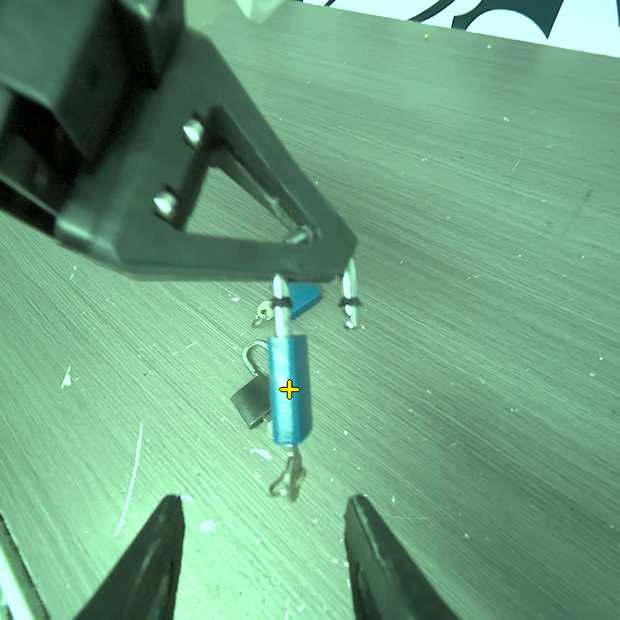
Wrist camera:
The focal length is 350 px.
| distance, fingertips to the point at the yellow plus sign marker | 4 centimetres |
